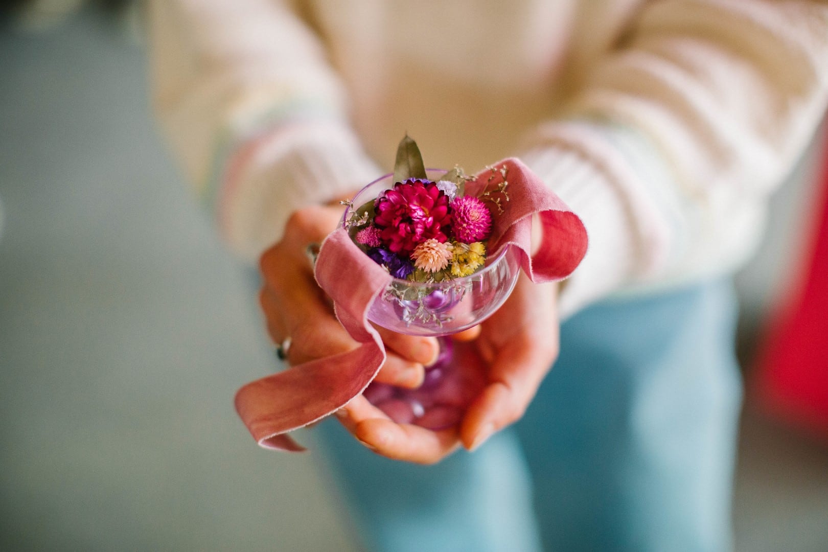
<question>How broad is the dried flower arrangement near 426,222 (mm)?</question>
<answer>63 mm</answer>
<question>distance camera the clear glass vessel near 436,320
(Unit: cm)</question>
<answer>44 cm</answer>
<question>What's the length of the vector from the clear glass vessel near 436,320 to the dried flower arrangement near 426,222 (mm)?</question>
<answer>57 mm</answer>
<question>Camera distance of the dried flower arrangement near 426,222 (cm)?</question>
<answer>41 cm</answer>
